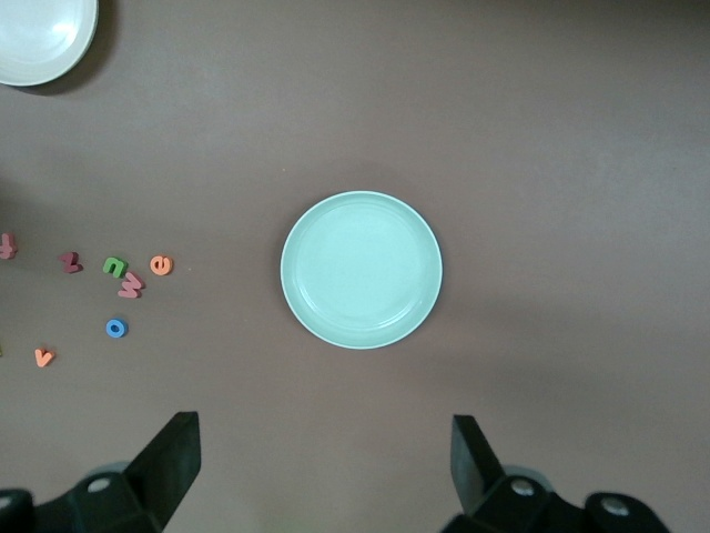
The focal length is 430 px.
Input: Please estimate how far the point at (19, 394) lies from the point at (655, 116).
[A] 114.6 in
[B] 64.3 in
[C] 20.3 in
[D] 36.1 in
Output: D
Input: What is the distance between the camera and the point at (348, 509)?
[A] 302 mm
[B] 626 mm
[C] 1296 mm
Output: B
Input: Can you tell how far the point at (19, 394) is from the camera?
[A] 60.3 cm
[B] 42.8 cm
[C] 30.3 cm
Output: A
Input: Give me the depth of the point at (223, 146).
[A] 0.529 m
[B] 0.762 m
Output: A
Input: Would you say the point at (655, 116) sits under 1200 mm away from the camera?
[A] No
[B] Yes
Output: B
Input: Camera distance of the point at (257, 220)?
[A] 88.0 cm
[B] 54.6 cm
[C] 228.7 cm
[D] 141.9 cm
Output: B
